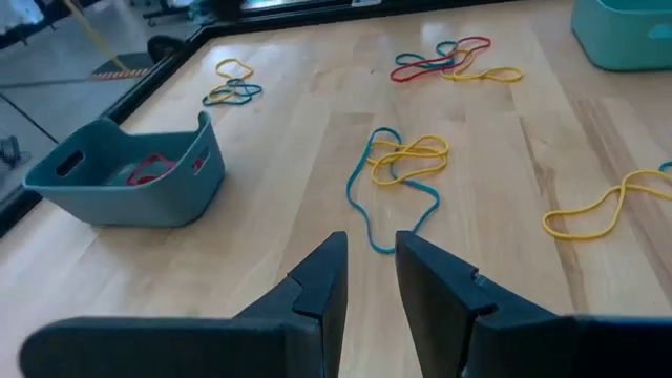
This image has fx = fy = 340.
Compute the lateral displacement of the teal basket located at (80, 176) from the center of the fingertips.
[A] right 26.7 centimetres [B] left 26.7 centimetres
B
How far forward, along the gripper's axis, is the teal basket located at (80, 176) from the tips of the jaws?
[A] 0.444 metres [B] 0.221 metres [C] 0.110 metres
B
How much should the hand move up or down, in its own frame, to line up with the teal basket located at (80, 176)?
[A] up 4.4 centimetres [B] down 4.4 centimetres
B
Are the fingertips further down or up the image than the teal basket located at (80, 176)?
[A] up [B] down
B
